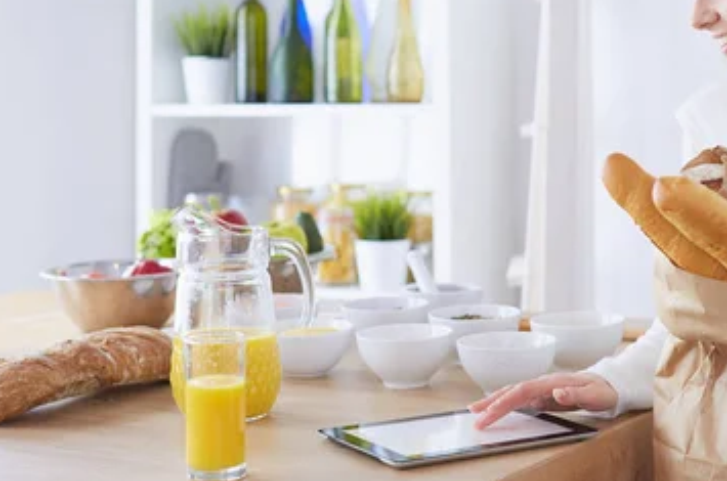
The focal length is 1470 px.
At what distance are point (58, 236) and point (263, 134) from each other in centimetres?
62

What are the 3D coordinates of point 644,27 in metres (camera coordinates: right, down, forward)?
(0.60, -0.45, 3.10)

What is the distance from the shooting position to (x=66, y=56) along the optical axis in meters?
4.00

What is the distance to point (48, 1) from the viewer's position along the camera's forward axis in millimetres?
3925

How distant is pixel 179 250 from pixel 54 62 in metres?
2.45

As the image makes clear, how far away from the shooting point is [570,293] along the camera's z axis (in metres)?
3.17

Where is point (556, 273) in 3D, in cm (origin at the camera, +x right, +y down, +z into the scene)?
(42, 7, 316)

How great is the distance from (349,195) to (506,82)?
1.60 ft

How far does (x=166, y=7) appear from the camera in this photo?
3881 millimetres

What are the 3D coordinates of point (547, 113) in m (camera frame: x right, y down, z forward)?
(0.40, -0.27, 3.15)

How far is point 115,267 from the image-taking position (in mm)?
2235

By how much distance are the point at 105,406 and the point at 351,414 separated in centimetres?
29

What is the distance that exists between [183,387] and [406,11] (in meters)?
2.18

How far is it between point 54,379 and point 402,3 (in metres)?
2.10

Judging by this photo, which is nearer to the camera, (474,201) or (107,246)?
(474,201)

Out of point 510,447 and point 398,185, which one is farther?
point 398,185

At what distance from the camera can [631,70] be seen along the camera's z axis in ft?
10.2

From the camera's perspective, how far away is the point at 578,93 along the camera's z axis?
315cm

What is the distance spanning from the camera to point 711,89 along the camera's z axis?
1.82 m

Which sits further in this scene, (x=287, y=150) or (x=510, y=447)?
(x=287, y=150)

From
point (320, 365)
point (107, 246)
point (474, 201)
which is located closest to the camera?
point (320, 365)

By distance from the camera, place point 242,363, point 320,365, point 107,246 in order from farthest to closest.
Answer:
point 107,246 > point 320,365 > point 242,363

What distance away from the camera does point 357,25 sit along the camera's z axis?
12.0 feet
